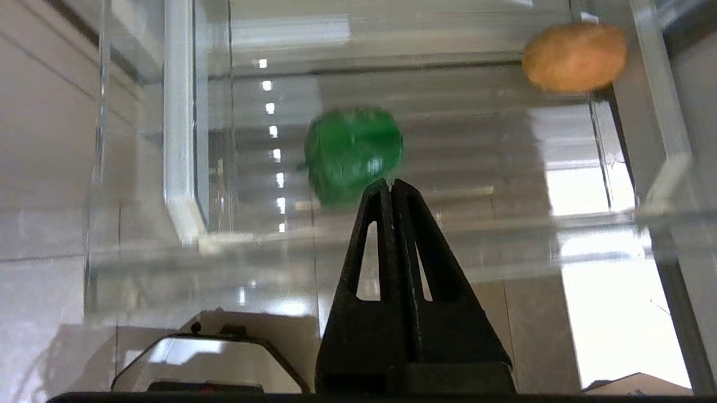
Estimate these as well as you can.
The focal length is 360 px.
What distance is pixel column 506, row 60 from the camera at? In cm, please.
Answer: 40.6 centimeters
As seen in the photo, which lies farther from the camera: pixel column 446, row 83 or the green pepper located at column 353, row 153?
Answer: pixel column 446, row 83
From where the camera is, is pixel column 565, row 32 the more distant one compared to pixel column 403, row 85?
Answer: nope
